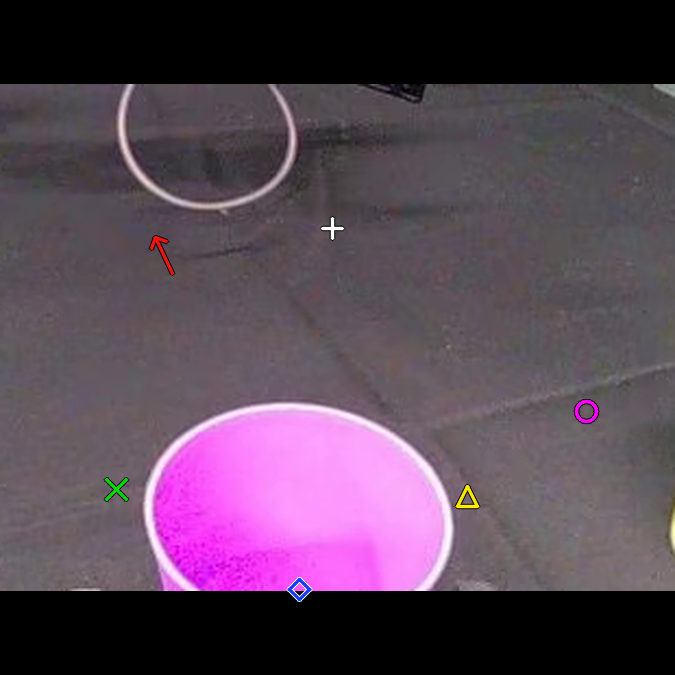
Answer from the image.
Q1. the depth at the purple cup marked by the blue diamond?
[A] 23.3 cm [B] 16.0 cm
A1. A

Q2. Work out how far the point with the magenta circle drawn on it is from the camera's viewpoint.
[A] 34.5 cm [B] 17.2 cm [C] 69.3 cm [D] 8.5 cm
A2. A

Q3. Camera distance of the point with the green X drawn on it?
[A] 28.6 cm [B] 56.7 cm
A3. A

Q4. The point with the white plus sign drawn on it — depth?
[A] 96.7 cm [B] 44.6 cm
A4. B

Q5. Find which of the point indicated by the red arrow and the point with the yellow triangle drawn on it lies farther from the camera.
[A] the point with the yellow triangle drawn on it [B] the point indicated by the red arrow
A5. B

